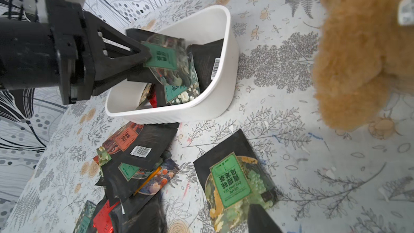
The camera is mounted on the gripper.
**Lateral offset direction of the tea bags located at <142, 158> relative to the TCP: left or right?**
Left.

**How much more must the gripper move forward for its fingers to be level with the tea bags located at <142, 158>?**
147 millimeters.

